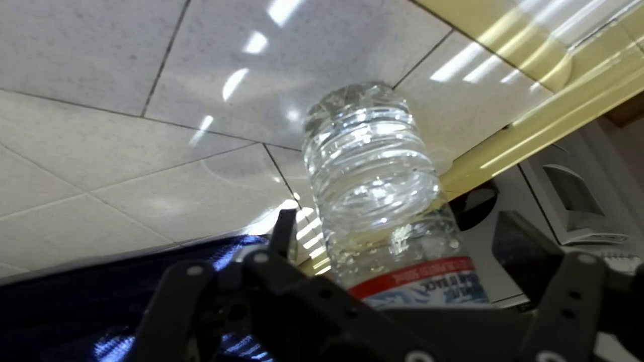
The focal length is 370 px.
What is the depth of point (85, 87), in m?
0.156
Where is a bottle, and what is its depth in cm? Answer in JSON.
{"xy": [356, 147], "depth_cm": 17.3}
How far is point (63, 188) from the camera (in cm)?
21.3
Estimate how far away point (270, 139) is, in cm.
21.4
